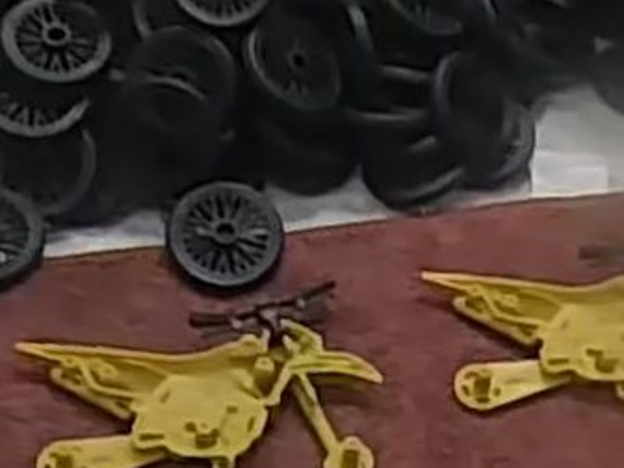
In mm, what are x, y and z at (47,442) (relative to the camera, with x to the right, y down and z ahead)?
(-79, 62, 407)

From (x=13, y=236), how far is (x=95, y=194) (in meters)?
0.033

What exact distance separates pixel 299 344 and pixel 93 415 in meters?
0.067

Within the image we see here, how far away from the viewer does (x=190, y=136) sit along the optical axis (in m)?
0.464

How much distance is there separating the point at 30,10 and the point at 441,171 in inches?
5.98

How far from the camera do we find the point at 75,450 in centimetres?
40.4

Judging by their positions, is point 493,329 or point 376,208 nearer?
point 493,329

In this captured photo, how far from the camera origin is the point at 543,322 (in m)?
0.443

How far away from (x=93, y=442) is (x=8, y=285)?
0.071 metres

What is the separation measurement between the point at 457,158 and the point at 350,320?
0.261ft

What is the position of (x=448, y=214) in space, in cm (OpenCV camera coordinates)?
(4.8, -0.7, 48.4)

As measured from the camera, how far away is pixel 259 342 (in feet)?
1.404

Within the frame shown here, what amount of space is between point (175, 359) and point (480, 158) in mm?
137

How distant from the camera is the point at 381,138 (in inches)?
19.17

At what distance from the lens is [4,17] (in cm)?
47.3

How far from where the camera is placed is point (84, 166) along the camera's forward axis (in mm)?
470

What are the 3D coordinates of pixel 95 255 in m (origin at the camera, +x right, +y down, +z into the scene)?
(-0.073, 0.007, 0.462)

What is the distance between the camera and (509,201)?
491 mm

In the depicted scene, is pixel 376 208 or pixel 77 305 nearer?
pixel 77 305

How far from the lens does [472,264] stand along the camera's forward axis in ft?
1.516
